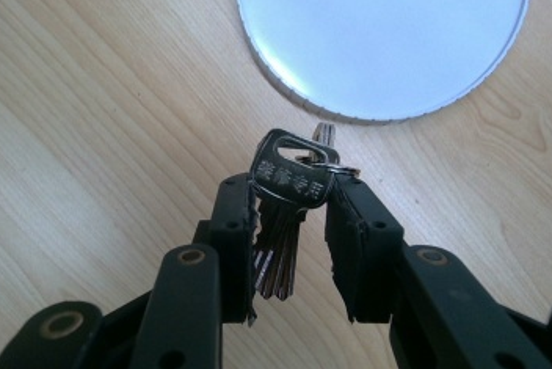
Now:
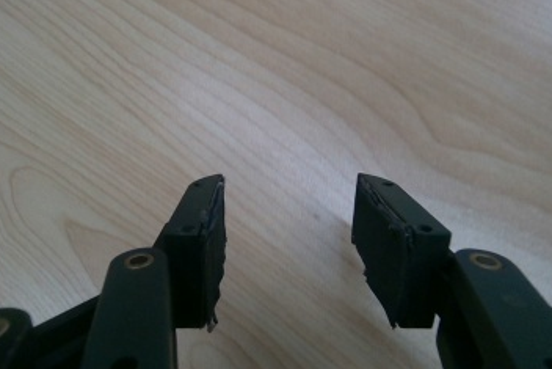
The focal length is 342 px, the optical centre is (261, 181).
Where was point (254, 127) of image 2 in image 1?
[277, 333]
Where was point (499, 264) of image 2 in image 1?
on the gripper
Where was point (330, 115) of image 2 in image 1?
[329, 335]
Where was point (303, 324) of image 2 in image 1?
out of view
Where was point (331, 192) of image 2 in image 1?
out of view
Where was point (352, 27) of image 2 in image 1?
hidden
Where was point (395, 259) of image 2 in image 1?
on the gripper
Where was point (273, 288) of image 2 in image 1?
out of view
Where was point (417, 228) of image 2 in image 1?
on the gripper
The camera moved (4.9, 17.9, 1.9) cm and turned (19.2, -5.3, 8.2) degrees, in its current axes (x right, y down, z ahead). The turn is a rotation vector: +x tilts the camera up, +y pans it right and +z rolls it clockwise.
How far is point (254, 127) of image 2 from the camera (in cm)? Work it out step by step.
Match in image 1: (277, 333)
Lens distortion: small
With the camera's turn undone = (277, 333) rotated by (-19.2, 5.3, -8.2) degrees = (354, 497)
Shift in y = 497 − 127 = 370 px
Pixels from centre = 497 − 181 = 316 px
Depth = (focal length × move down − pixels from centre × move ahead) ÷ shift = (342 × 17.9 − 316 × 1.9) ÷ 370 = (6121.8 − 600.4) ÷ 370 = 5521.4 ÷ 370 = 14.9 cm
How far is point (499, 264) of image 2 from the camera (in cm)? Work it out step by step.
Match in image 1: it moves with the camera, so can't triangulate
Depth ≈ 6.6 cm
